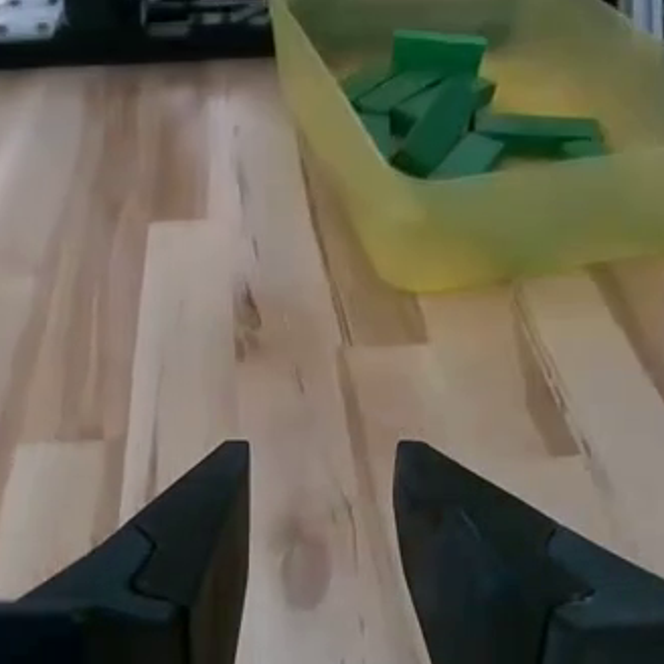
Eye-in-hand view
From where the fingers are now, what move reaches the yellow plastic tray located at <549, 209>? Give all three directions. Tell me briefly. You'd move 120 mm right, 17 mm up and 215 mm forward.
